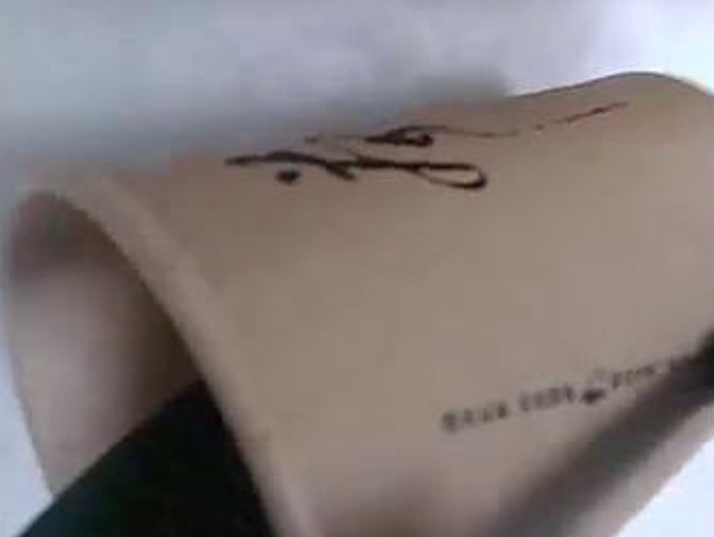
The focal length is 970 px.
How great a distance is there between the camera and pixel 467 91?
154 mm

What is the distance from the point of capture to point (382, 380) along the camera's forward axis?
0.084m

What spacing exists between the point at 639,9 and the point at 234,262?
0.337 ft

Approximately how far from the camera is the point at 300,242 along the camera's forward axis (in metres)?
0.089

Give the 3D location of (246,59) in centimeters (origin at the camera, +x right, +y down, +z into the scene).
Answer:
(-1.6, -3.1, 14.4)

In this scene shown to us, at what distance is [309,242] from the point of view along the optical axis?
89mm

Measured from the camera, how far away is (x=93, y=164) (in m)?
0.144

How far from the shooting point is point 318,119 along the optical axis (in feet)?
0.489

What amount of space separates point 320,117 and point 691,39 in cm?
6.7

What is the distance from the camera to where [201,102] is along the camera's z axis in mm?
145

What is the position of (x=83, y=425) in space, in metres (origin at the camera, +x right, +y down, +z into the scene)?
(-0.036, 0.021, 0.135)

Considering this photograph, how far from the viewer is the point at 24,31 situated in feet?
0.452

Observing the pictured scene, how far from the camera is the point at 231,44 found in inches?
5.64

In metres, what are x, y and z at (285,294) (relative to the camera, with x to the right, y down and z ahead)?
(-0.006, 0.002, 0.084)
